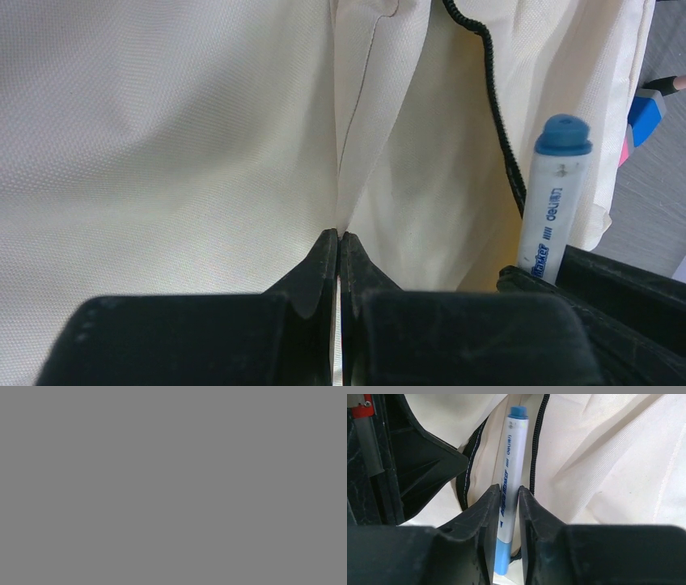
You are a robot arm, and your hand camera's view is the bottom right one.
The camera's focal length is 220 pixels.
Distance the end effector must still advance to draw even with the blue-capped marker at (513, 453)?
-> 0.4 inches
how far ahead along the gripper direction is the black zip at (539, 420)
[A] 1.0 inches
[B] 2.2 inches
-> B
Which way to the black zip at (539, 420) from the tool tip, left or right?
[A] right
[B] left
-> A
